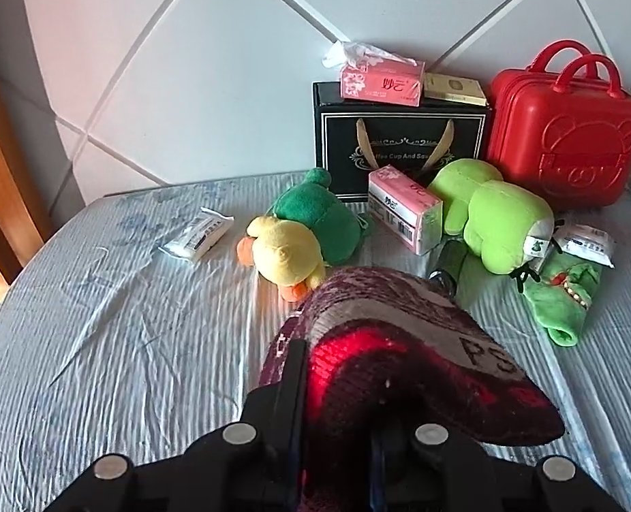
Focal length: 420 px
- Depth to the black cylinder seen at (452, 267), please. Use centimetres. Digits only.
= 56.1
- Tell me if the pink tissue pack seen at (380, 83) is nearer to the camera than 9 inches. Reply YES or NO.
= NO
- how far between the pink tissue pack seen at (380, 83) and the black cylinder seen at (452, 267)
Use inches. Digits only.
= 11.1
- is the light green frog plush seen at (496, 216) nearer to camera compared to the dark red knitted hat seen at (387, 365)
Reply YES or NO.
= NO
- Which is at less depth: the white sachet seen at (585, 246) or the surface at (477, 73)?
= white sachet seen at (585, 246)
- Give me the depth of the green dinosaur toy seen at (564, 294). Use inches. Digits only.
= 19.7
